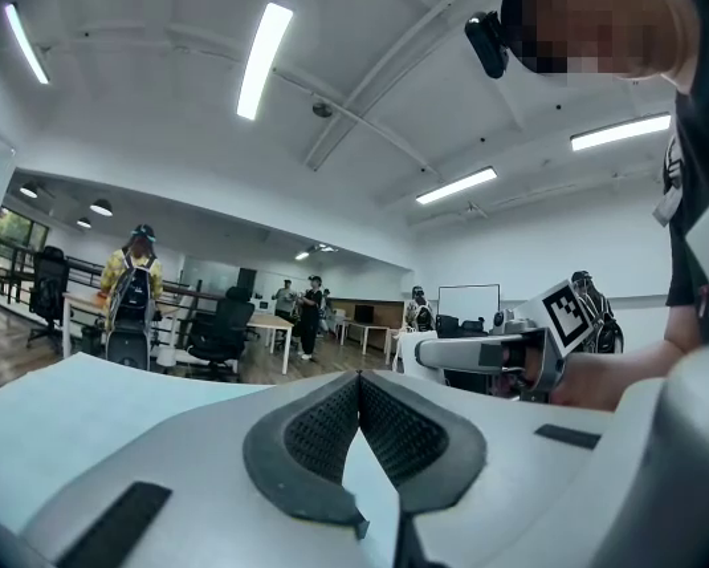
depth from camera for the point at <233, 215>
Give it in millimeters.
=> Roughly 2606mm
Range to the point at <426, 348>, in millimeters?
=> Roughly 181mm
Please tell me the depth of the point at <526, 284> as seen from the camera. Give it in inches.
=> Roughly 106.0in
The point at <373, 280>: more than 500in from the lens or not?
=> No
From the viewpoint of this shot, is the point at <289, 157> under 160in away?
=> Yes
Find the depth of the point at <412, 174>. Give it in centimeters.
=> Roughly 312.5cm
